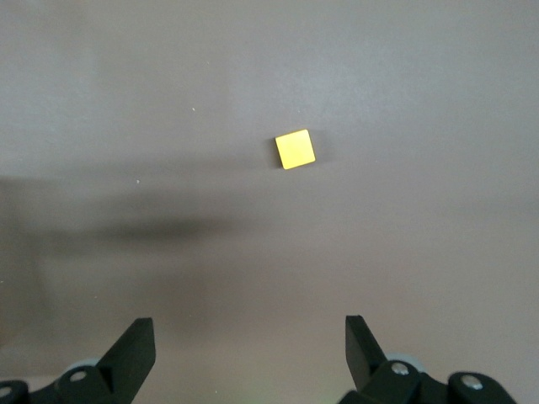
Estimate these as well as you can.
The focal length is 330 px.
> Does the yellow cube lie closer than 0.74 meters to the tips of the claw?
Yes
